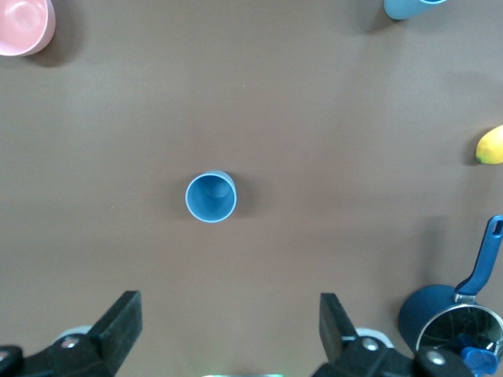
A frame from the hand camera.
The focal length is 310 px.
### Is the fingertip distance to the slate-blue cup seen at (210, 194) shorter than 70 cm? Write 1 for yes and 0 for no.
1

